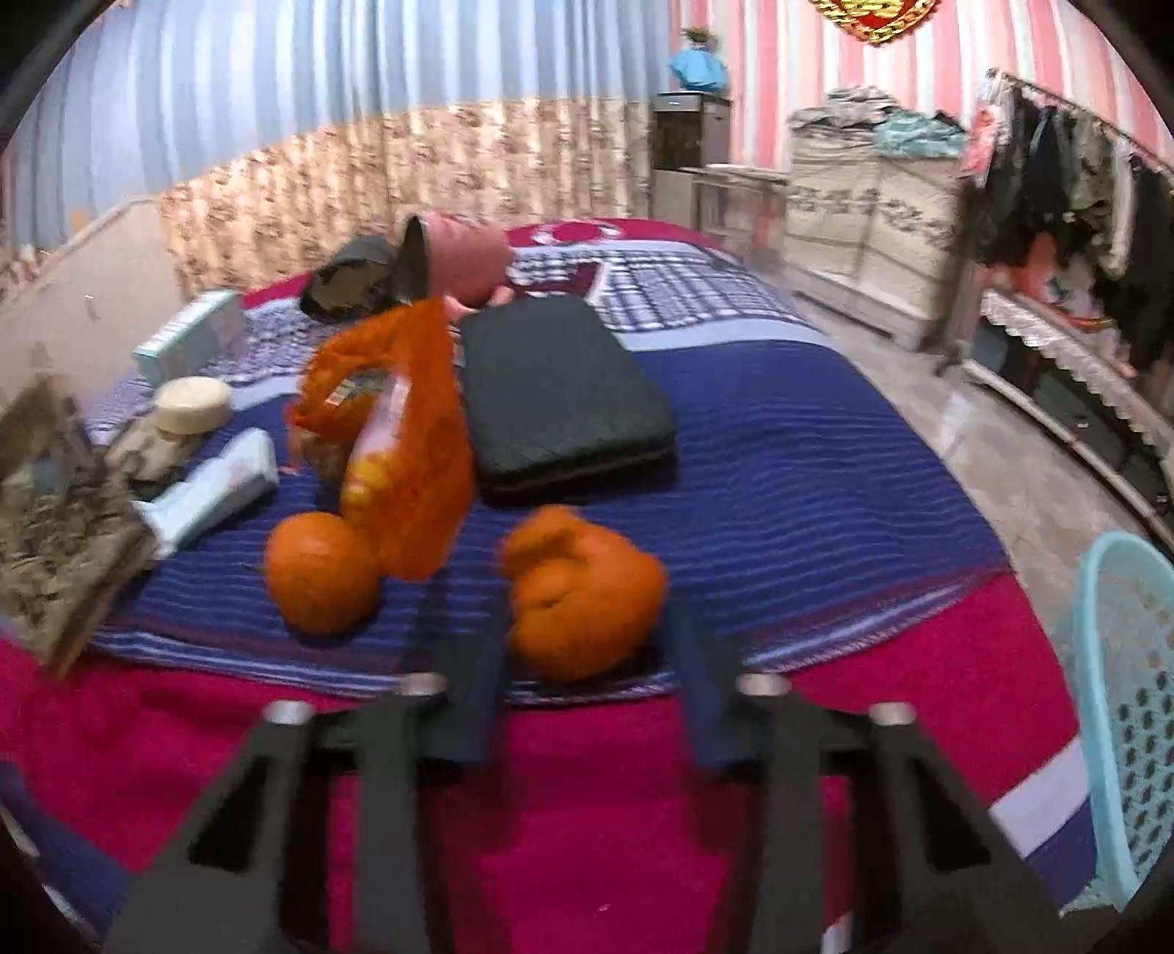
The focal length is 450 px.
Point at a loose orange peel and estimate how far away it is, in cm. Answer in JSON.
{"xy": [583, 594], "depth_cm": 9.9}
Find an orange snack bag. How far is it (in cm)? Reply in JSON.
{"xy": [410, 448], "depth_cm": 10.5}
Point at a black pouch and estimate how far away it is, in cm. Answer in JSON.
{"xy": [566, 403], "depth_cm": 17.7}
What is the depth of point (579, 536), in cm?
11.0
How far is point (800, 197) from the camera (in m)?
1.515
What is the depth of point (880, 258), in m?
1.352
